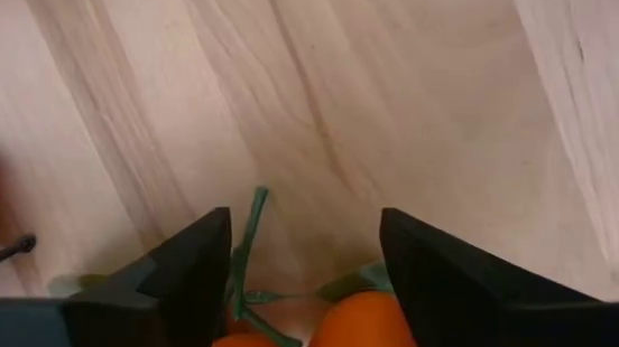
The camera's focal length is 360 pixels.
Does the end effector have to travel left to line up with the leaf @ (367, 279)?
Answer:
Nope.
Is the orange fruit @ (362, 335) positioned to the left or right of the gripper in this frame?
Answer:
Right.
